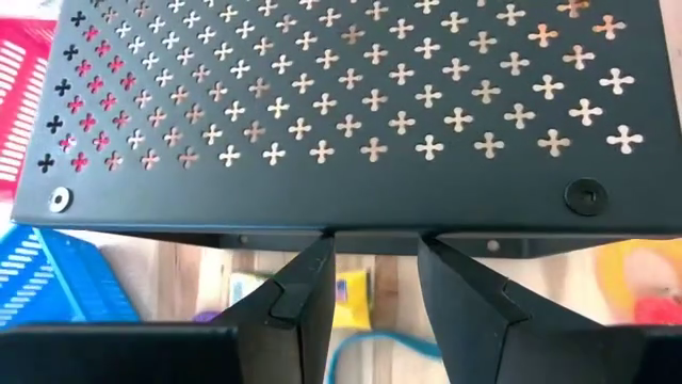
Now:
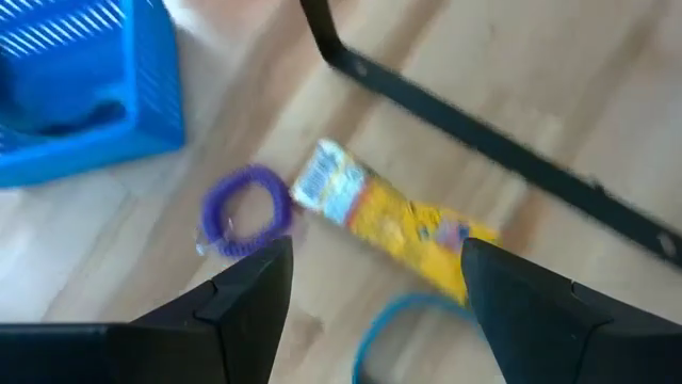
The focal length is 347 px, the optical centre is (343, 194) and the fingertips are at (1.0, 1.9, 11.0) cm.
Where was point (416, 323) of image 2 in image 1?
[359, 353]
